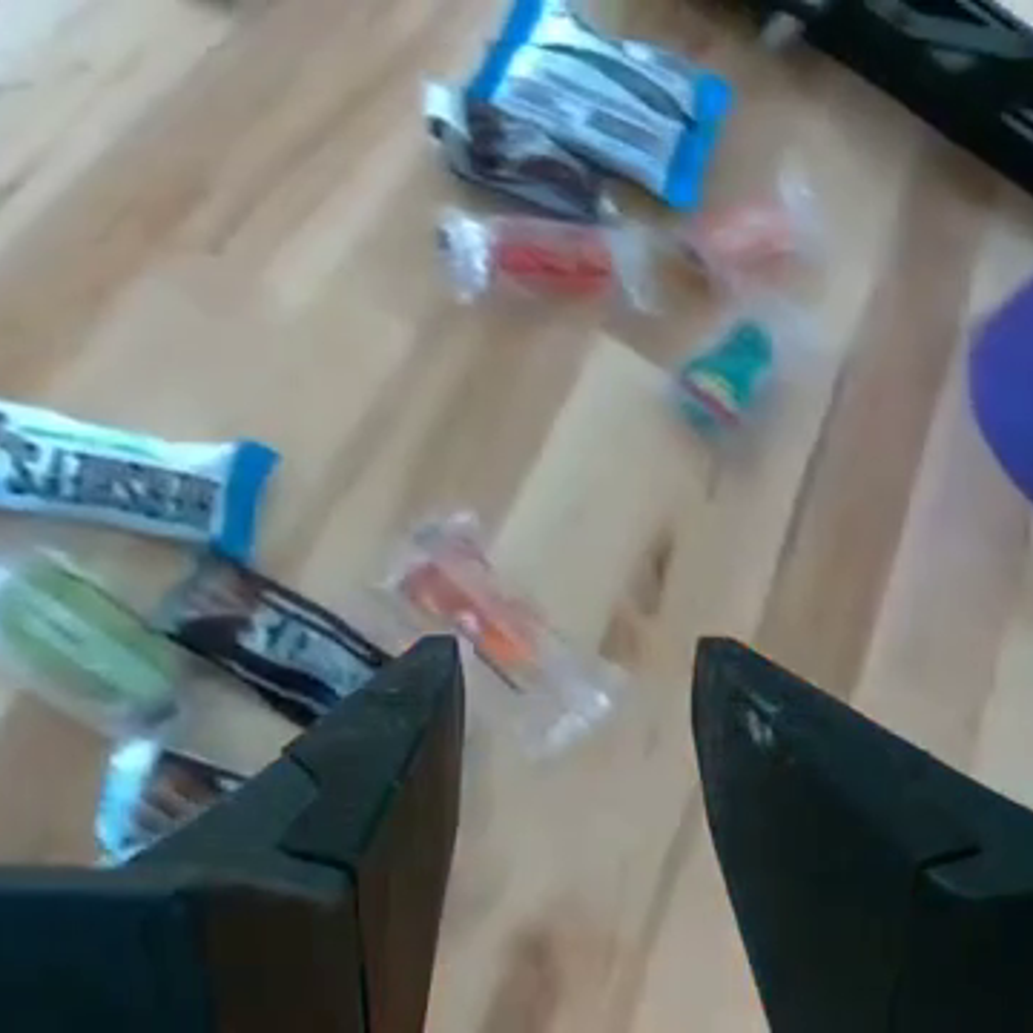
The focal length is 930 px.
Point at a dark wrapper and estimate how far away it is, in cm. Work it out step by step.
Position in the image: (268, 638)
Edges: (241, 682), (299, 594)
Apparent span = sqrt((299 - 241)^2 + (682 - 594)^2) = 105 px
Physical span ≈ 2.8 cm
Distance from the camera = focal length * physical span / apparent span = 930 * 2.8 / 105 = 24.8 cm
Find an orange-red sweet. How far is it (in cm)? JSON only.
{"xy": [492, 615], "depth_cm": 27.9}
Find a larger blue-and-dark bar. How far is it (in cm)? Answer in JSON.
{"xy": [586, 110], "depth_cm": 33.6}
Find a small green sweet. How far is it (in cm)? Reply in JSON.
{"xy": [736, 368], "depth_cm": 32.9}
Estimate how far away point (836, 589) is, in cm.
32.3
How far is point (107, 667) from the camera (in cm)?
23.7
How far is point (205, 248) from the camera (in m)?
0.29
